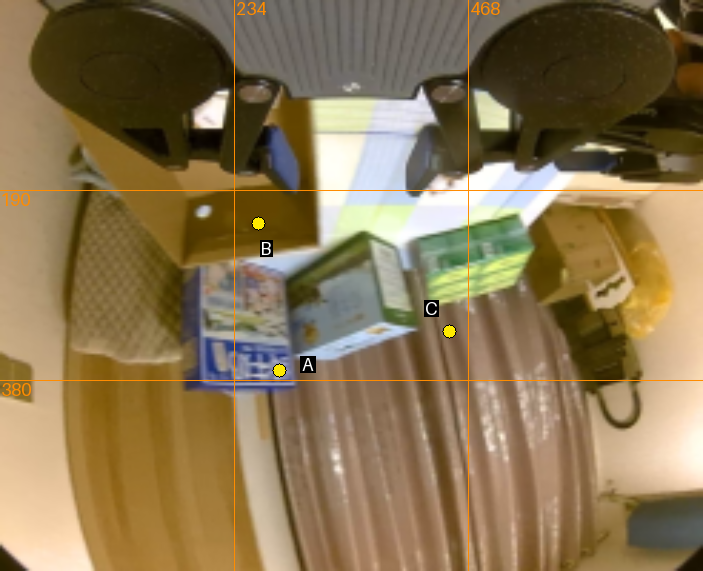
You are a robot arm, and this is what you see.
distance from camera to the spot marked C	6 ft
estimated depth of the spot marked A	2 ft
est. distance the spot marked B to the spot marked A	1 ft
